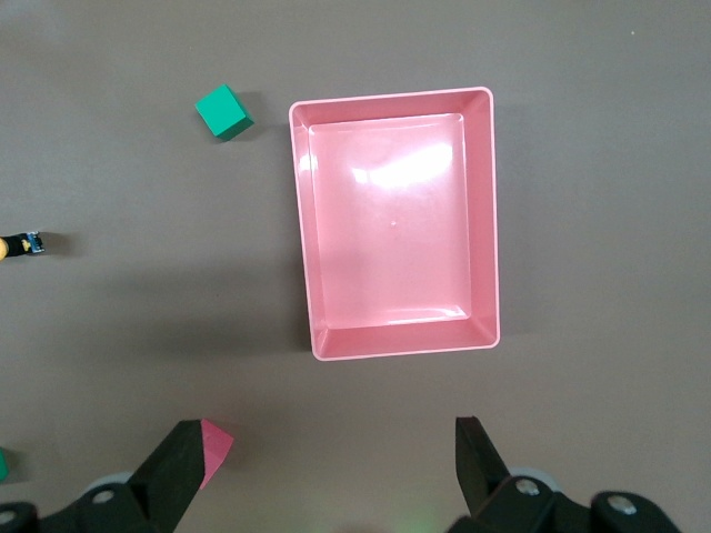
If the pink tray @ column 396, row 174 and the green cube @ column 220, row 108 were each packed in a box cut exactly to size, which box would the pink tray @ column 396, row 174 go into, the bigger box or the smaller box?

The bigger box.

Would a person facing the camera need to reach to their left to get the green cube @ column 220, row 108?

No.

